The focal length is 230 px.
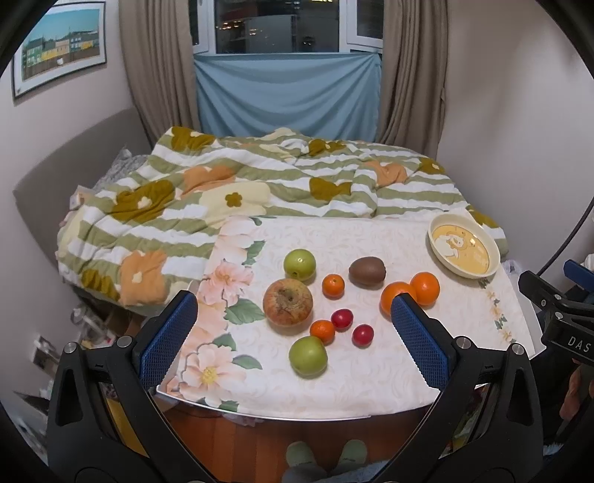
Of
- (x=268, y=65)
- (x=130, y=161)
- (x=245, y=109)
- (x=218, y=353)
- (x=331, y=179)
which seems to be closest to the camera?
(x=218, y=353)

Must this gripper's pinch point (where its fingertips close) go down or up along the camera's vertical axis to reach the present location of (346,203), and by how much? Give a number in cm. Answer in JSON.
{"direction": "up", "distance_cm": 11.7}

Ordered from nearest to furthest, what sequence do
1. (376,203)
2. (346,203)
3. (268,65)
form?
(346,203)
(376,203)
(268,65)

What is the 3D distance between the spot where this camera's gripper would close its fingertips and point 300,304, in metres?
0.180

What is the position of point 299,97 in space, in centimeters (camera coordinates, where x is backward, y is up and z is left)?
(-141.7, 90.0, -2.2)

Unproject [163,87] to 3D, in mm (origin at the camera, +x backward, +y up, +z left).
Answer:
(-1103, 907, 859)

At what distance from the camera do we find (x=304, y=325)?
0.326 metres

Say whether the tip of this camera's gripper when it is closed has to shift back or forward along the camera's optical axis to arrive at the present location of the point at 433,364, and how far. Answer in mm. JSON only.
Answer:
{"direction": "back", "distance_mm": 67}

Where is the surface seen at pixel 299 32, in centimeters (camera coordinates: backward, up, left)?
(-111.3, 129.3, -2.6)

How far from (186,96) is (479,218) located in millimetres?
1719

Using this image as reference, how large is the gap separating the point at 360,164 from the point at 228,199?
0.655m

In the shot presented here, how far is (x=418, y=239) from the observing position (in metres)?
0.459

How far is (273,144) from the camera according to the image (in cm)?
119.4

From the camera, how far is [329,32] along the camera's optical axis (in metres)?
1.106

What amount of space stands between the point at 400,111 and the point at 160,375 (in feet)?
5.370

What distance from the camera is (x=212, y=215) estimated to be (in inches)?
31.72

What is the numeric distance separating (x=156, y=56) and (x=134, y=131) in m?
0.544

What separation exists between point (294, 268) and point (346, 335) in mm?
135

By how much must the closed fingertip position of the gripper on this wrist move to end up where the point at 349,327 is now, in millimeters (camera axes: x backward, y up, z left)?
(-190, -118, -82)

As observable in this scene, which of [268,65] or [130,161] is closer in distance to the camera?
[130,161]

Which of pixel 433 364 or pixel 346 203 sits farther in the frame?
pixel 346 203

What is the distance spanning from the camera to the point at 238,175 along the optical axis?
996mm

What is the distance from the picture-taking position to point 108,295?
24.37 inches

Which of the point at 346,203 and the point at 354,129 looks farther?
the point at 354,129

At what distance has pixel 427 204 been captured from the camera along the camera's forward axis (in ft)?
2.818

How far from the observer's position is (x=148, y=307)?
609 mm

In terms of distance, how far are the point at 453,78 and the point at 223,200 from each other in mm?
1508
